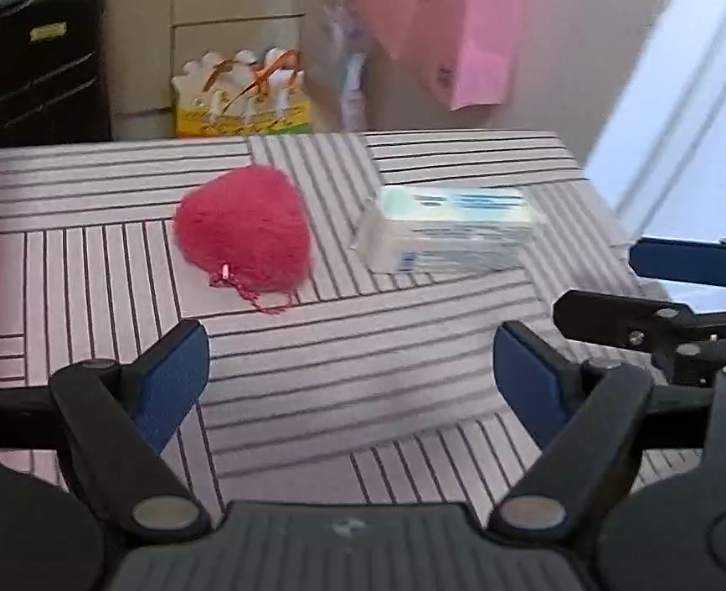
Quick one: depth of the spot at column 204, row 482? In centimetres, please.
23.1 cm.

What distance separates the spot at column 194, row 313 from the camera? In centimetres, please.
27.4 cm.

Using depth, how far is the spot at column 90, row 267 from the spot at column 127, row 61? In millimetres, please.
870 mm.

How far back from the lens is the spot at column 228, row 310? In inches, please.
11.0 in.

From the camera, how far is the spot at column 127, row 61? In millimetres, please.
995 mm.

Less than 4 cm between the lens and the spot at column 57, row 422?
Nope.

